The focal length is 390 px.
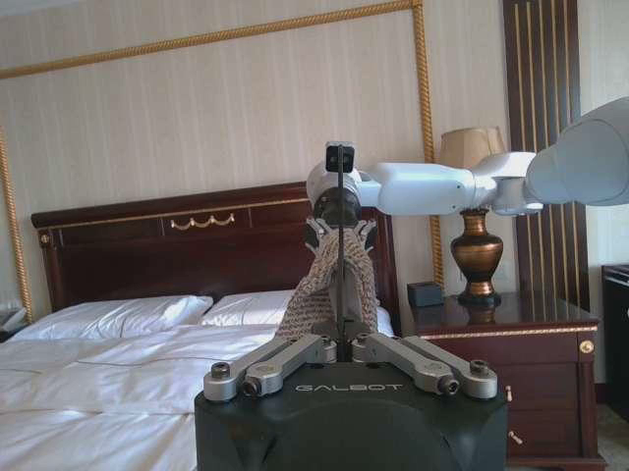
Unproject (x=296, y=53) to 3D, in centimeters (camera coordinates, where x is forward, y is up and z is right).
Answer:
(191.2, 93.0, -10.1)

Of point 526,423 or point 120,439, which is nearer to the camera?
point 120,439

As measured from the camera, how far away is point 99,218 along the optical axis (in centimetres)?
206.2

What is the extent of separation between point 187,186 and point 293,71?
81.1 cm

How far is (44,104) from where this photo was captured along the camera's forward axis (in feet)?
6.95

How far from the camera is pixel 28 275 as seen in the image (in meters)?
2.22

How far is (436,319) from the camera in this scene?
1500mm

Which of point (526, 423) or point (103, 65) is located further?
point (103, 65)

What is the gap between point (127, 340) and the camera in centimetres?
131.7

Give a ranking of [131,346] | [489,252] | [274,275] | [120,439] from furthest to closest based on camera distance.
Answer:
[274,275], [489,252], [131,346], [120,439]

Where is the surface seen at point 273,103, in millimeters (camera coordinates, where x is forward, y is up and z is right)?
(1952, 694, -217)

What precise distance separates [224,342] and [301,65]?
1404 millimetres

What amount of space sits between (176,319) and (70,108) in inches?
52.81

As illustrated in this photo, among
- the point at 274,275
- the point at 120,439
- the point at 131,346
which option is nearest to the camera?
the point at 120,439

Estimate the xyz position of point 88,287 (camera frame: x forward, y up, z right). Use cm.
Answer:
(213.1, -25.8, -126.3)

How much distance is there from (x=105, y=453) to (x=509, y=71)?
2.05 m

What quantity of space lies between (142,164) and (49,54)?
790mm

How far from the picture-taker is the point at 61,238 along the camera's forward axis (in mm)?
2111

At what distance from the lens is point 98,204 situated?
2.13 meters

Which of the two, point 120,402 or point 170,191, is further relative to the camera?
point 170,191

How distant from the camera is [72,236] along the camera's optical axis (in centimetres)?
210.4

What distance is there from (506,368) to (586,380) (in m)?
0.26

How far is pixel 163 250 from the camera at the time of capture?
2046 millimetres
